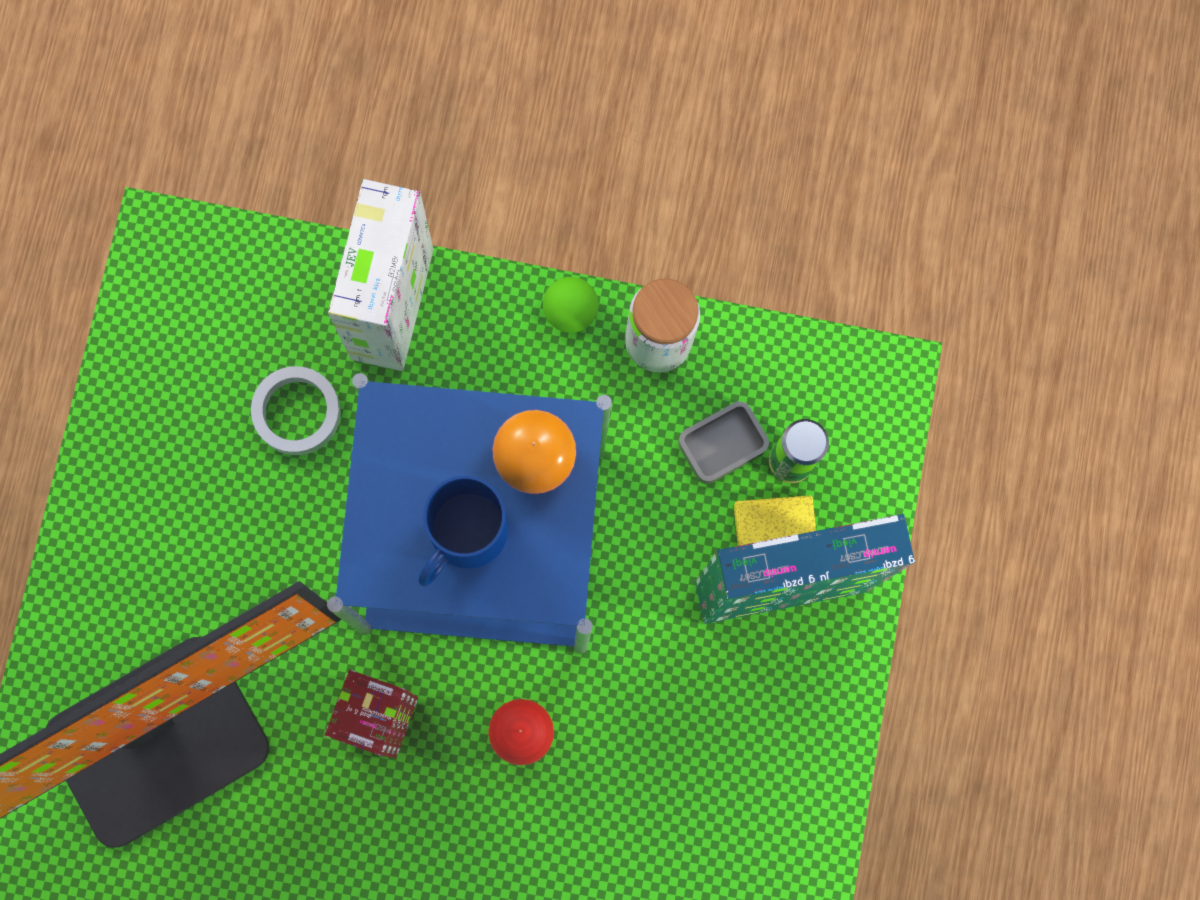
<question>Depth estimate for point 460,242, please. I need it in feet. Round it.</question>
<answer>10 feet</answer>
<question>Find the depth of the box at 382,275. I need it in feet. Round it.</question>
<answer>6 feet</answer>
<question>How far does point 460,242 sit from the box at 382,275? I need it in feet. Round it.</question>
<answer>3 feet</answer>
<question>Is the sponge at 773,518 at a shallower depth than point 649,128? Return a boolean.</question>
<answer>true</answer>
